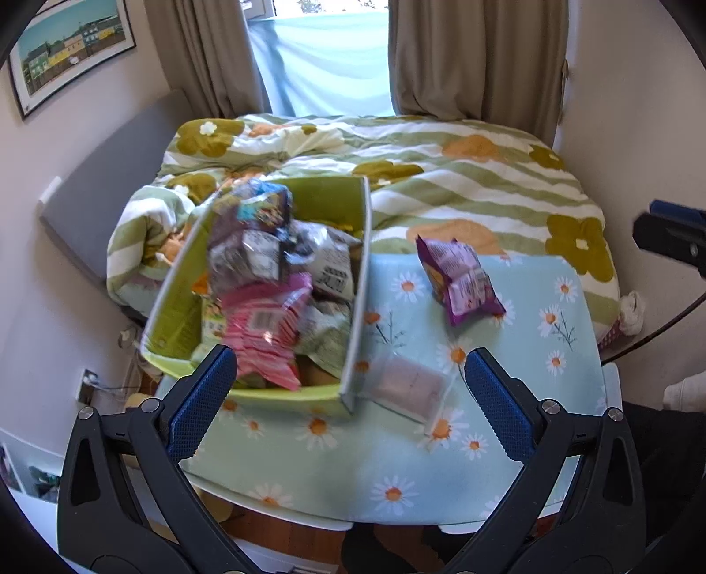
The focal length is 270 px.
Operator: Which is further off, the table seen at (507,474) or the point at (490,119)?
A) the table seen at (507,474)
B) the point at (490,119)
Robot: B
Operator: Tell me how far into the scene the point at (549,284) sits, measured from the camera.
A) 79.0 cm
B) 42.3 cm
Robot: B
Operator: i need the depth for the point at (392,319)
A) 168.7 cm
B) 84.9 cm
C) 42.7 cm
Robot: C
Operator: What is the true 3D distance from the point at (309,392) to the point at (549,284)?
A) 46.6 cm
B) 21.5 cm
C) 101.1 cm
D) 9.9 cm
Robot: A
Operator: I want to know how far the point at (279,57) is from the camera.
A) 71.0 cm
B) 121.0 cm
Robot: B
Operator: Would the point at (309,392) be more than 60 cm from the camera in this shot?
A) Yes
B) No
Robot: B
